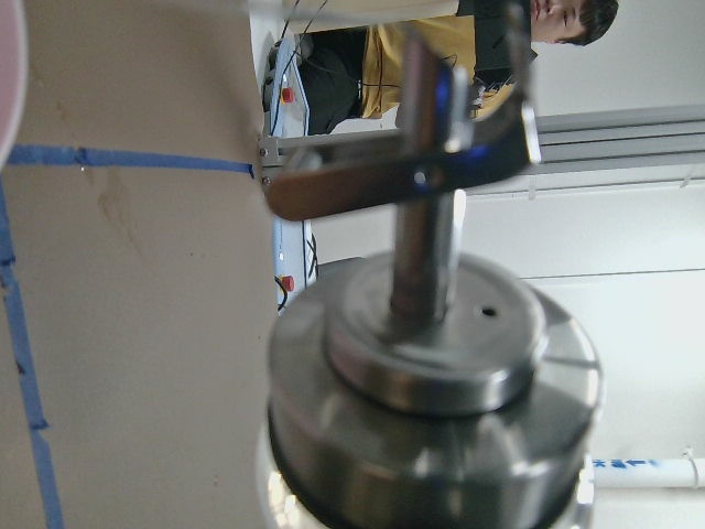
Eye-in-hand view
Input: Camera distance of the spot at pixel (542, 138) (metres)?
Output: 0.548 metres
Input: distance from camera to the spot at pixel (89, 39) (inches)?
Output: 11.7 inches
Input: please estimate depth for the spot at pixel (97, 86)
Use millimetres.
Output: 304 millimetres
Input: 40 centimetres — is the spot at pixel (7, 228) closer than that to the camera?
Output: yes
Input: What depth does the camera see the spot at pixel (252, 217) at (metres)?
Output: 0.567 metres
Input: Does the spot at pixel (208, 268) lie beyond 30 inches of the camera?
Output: no
